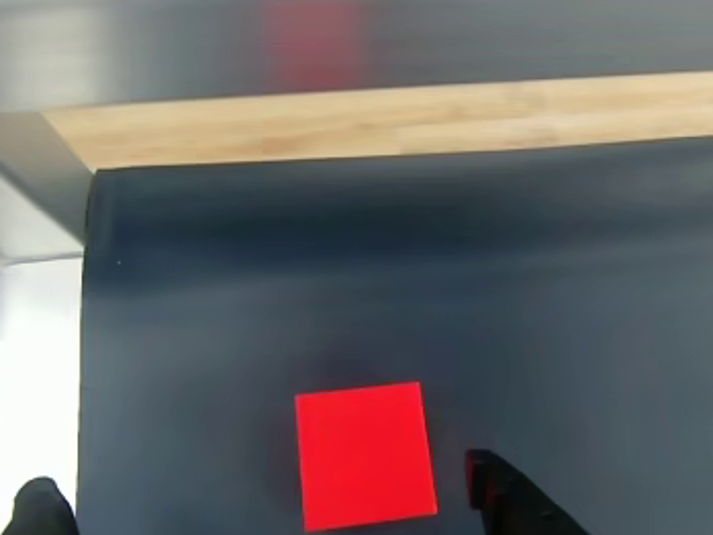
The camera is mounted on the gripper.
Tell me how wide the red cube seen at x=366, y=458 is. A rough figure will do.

Around 3 cm across.

